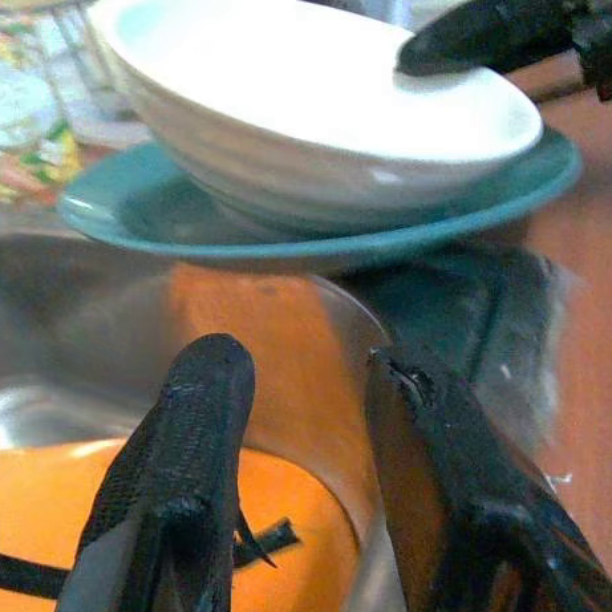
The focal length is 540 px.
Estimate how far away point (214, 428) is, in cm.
7.0
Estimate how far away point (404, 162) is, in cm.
15.0
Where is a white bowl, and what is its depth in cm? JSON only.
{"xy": [311, 92], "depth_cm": 26.3}
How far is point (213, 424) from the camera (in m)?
0.071
